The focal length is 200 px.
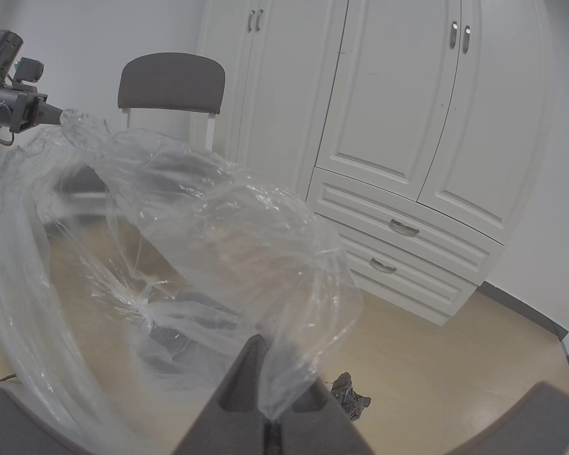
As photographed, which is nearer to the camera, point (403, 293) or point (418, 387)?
point (418, 387)

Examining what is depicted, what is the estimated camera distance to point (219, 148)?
0.959 metres

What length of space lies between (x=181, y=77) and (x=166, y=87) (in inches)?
2.37

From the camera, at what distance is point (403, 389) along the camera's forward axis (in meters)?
0.448

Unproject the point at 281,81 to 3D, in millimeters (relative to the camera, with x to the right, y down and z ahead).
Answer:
(-2, -589, 691)

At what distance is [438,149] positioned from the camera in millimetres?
533

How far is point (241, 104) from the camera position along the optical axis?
81.3cm

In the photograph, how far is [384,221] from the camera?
27.42 inches

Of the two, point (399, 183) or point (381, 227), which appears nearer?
point (399, 183)

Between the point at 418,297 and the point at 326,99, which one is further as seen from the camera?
the point at 418,297

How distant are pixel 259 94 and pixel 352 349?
3.428ft

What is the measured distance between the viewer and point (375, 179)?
0.668 m

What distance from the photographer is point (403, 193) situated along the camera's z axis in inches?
25.08

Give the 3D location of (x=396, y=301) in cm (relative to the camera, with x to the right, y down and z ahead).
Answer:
(49.8, 31.8, 77.7)

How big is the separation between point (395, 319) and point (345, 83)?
0.921 metres

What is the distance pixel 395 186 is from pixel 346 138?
0.242m

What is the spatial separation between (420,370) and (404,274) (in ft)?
1.202

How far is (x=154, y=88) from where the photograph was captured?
1.659 ft

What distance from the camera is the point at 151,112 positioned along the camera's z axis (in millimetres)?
916

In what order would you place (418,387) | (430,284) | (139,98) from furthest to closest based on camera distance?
(430,284), (139,98), (418,387)

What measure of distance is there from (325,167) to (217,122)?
1.988ft

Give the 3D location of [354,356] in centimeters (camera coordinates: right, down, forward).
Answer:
(23.4, 41.1, 55.0)

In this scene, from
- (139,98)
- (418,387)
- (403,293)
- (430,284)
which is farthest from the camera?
(403,293)
